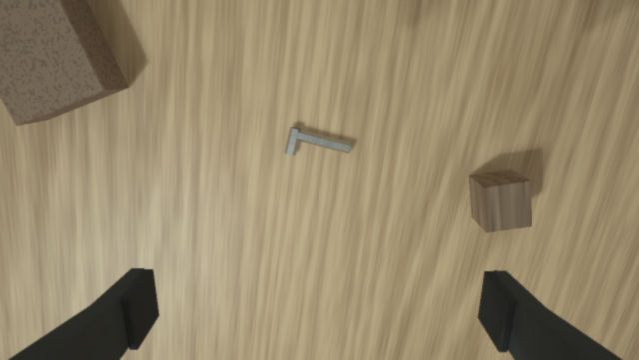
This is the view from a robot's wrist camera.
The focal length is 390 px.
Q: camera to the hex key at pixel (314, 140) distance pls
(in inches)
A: 10.0 inches
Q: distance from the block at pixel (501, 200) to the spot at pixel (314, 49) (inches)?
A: 5.8 inches
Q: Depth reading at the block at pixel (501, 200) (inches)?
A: 9.4 inches
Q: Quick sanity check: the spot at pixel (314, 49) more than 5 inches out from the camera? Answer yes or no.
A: yes
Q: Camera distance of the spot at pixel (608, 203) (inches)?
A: 10.5 inches
